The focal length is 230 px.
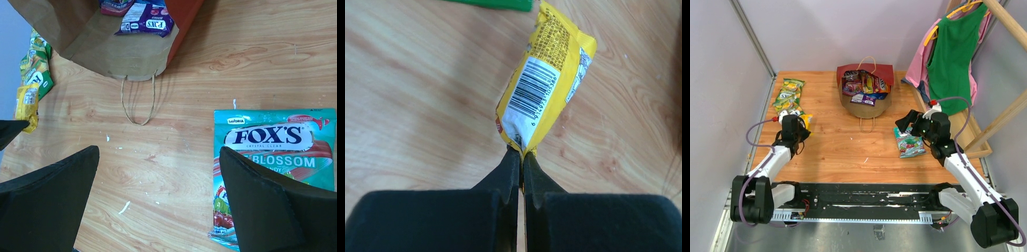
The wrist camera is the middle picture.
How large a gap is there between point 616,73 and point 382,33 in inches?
9.16

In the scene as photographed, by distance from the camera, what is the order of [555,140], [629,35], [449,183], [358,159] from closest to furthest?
[358,159], [449,183], [555,140], [629,35]

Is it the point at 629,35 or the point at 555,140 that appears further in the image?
the point at 629,35

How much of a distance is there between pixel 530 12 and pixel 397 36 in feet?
0.378

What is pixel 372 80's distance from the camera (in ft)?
0.545

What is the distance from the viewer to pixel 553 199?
3.4cm

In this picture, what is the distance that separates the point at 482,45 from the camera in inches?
7.65

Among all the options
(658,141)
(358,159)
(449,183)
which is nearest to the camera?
(358,159)

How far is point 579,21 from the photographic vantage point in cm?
23.1

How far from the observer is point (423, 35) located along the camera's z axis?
176 mm

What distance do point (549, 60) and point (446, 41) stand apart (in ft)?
0.326

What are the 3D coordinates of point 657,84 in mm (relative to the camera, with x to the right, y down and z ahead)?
(189, -54, 286)

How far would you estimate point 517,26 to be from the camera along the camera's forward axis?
20.5cm

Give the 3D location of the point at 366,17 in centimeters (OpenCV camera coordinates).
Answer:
(-10.3, -7.6, 16.2)

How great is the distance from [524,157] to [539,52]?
0.059m

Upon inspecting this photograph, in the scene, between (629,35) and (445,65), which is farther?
(629,35)

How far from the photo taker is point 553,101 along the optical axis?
128mm

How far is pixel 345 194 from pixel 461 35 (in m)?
0.148

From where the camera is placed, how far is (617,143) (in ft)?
0.872

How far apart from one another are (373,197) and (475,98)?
16.5cm

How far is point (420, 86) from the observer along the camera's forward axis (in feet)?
0.586

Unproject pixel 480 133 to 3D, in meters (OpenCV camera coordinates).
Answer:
(-0.029, 0.007, 0.200)
